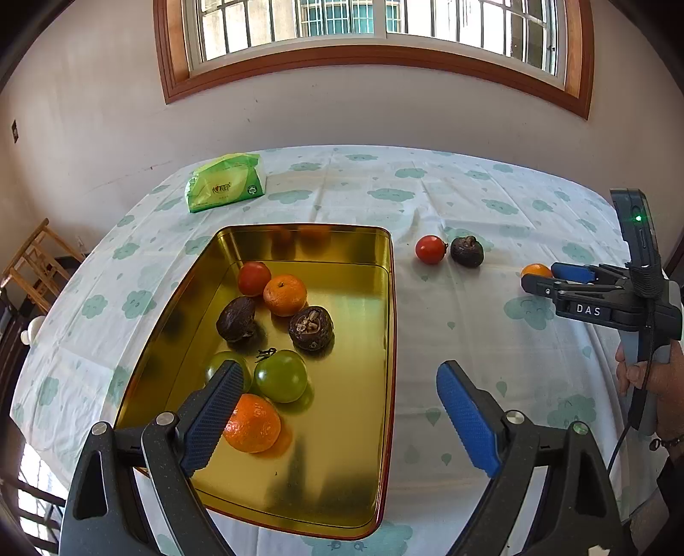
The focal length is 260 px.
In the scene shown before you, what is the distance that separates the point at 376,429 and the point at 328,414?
0.04 m

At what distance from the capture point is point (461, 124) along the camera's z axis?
640 mm

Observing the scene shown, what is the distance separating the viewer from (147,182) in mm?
877

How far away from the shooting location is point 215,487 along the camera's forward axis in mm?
129

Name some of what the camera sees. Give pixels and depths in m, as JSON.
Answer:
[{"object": "red tomato", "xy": [253, 278], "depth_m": 0.233}, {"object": "green tissue pack", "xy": [225, 183], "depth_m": 0.368}]

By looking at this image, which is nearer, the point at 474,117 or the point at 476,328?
the point at 476,328

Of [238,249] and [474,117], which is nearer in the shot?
[238,249]

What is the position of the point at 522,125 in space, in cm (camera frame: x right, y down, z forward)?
(60.2, -54.4, 58.5)

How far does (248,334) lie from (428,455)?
6.71 inches

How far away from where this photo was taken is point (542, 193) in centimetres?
41.4

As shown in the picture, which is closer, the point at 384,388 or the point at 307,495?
the point at 307,495

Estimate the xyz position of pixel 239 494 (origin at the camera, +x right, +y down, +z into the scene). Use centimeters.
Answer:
(-6.8, 13.8, 12.8)

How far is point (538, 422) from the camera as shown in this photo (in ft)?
0.47

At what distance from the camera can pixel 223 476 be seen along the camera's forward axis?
13.7 centimetres

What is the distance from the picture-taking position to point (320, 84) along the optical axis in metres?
0.61

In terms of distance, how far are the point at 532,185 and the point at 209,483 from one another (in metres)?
0.71

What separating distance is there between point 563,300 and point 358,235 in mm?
189

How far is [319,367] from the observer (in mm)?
197
